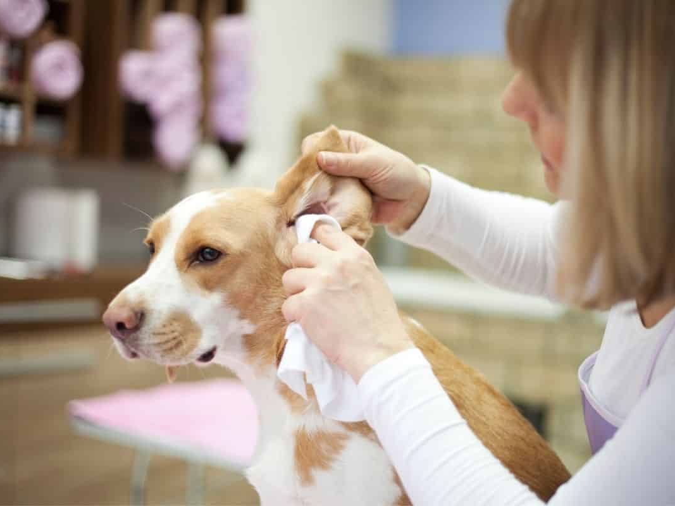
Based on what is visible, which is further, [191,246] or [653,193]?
[191,246]

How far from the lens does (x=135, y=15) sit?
3.05 m

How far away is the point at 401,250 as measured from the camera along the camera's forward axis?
15.0 feet

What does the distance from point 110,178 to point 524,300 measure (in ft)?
6.67

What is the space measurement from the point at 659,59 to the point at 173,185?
3.20 meters

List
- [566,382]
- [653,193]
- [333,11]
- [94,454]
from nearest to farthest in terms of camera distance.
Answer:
[653,193] → [94,454] → [566,382] → [333,11]

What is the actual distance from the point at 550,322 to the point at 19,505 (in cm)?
245

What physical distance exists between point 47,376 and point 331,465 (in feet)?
6.48

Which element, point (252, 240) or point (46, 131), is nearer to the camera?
point (252, 240)

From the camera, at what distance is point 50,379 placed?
2459 millimetres

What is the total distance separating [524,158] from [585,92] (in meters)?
3.99

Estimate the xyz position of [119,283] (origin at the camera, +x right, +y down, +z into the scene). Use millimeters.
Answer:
(-802, 113, 2675)

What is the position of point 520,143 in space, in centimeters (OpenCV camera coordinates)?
(112, -67, 444)

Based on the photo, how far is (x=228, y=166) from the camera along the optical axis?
3767 millimetres

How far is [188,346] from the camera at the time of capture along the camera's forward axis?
0.80m

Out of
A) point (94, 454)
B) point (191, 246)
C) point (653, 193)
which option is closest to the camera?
point (653, 193)

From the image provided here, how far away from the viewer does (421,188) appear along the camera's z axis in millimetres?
953

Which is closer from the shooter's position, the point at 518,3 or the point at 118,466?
the point at 518,3

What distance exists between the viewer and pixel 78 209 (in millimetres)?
2744

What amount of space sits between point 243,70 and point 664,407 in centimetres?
323

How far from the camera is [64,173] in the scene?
306 cm

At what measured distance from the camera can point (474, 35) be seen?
4758 millimetres

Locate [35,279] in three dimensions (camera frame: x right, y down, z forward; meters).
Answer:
(-1.00, 0.09, 2.40)
